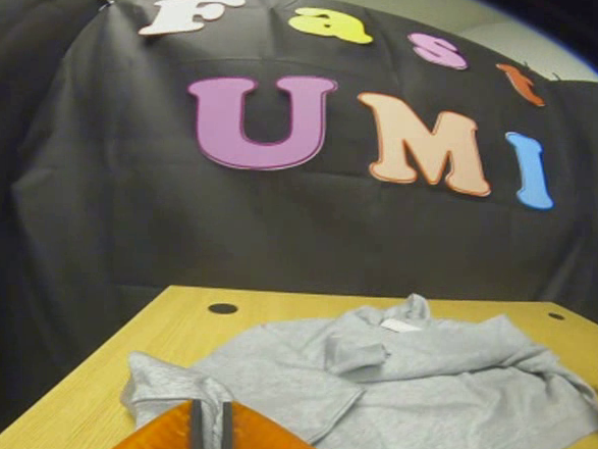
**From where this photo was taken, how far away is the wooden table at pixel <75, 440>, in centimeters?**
18.4 centimeters

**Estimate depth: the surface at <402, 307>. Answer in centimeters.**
61.4 centimeters

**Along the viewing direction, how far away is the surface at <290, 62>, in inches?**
26.3 inches

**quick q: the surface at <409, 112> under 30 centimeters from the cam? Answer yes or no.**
no

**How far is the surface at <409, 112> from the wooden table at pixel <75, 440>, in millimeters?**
891 millimeters

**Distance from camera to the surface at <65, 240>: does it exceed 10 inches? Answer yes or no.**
yes

